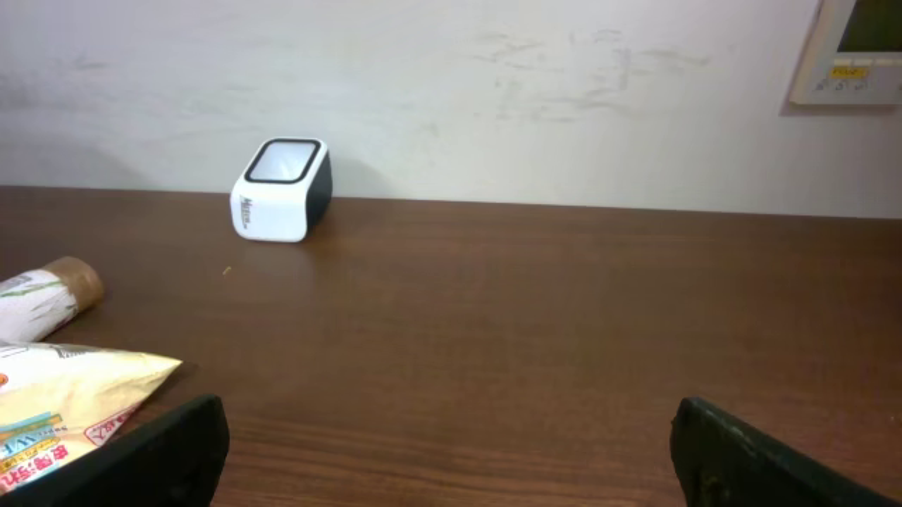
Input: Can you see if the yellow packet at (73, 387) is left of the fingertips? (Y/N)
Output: Y
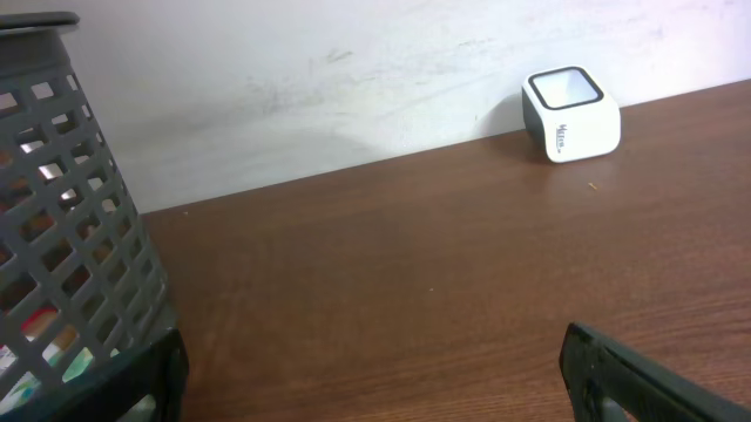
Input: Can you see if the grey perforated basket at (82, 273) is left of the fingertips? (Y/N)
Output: Y
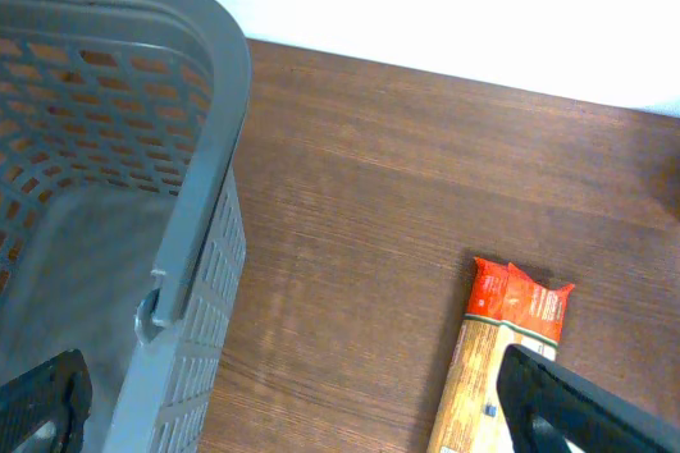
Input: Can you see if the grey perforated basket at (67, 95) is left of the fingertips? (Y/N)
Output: Y
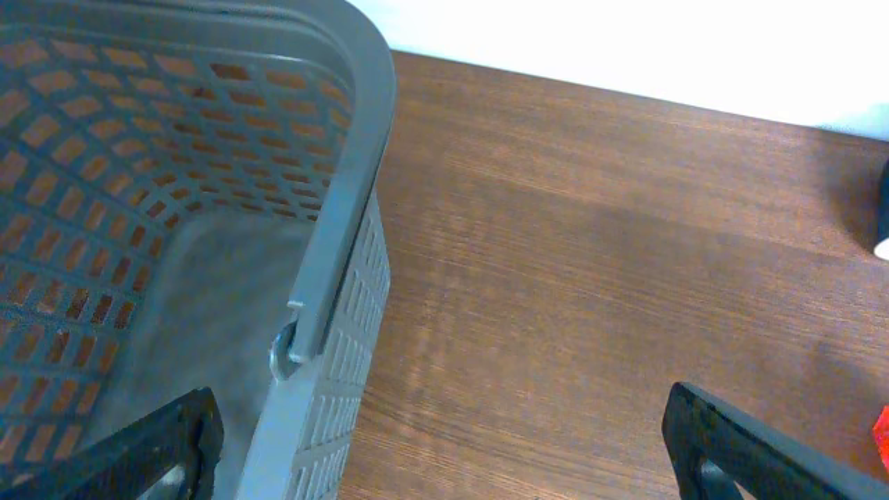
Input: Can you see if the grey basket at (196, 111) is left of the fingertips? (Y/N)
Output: Y
